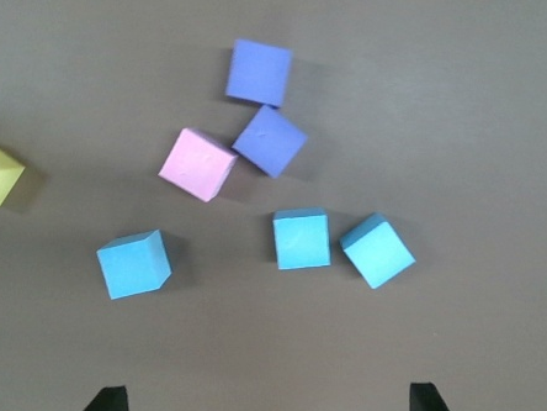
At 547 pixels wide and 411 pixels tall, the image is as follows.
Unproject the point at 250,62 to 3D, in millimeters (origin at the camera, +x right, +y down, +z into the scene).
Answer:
(-24, -154, 521)

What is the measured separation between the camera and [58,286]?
2.072ft

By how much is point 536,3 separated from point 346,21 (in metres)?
0.224

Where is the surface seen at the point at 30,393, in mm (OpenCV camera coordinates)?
(-330, 255, 657)

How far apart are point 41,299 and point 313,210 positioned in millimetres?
374

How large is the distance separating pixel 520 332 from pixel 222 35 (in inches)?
21.20

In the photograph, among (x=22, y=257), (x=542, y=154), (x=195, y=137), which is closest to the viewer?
(x=195, y=137)

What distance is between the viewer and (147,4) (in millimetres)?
571

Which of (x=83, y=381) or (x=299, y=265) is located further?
(x=83, y=381)

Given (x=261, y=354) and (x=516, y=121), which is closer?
(x=516, y=121)

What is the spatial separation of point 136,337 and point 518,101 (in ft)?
1.873

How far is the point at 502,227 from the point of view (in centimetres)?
58.9

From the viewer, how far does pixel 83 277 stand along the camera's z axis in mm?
628

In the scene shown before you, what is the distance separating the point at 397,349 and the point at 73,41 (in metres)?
0.560

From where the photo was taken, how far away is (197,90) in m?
0.585

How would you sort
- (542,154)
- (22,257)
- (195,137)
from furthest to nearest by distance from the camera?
1. (22,257)
2. (542,154)
3. (195,137)

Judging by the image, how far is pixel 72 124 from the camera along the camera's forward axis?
599 millimetres

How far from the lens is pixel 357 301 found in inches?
24.22

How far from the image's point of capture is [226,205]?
1.987 feet

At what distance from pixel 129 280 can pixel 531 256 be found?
50.1 centimetres

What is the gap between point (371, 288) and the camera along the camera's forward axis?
2.005 feet

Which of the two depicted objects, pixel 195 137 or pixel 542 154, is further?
pixel 542 154

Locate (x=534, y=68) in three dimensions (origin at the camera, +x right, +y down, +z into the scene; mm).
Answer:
(314, -165, 557)
